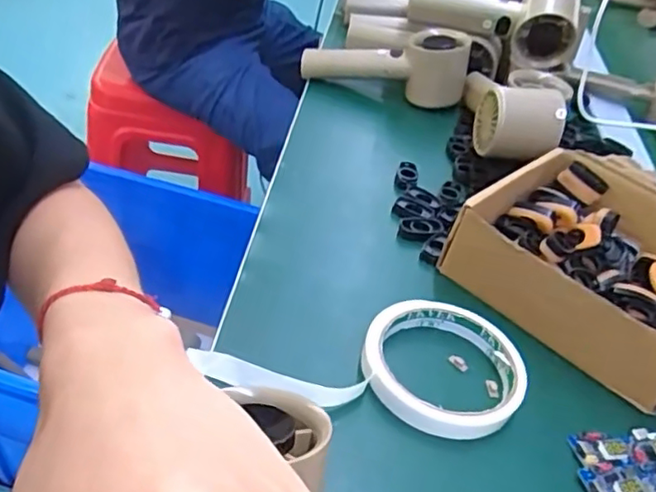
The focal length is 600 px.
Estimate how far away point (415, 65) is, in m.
0.574
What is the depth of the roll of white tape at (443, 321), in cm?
35.3
